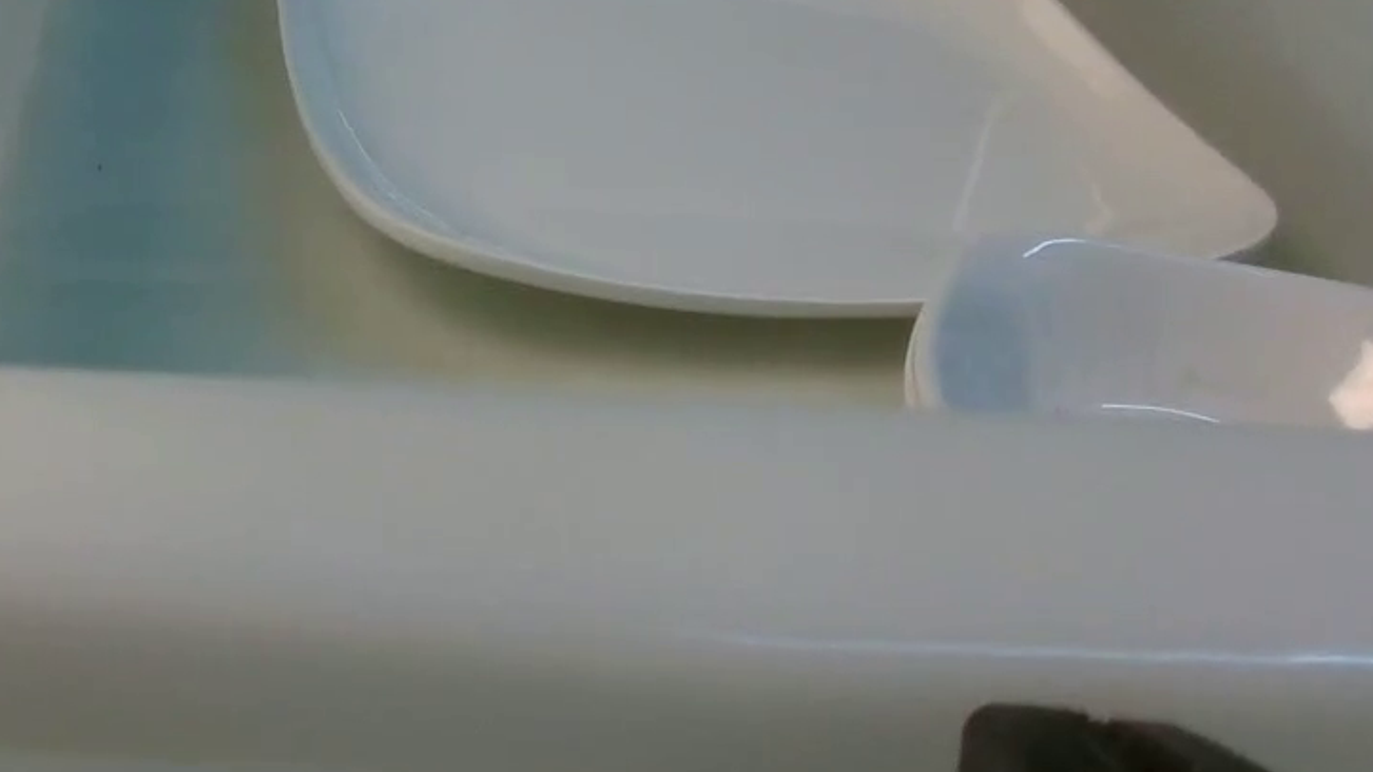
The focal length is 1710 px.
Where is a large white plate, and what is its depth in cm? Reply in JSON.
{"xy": [676, 101], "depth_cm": 49.1}
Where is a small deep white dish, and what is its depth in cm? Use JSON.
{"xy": [1098, 329], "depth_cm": 36.7}
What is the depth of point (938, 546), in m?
0.131
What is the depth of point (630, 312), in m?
0.403
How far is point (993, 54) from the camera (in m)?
0.533
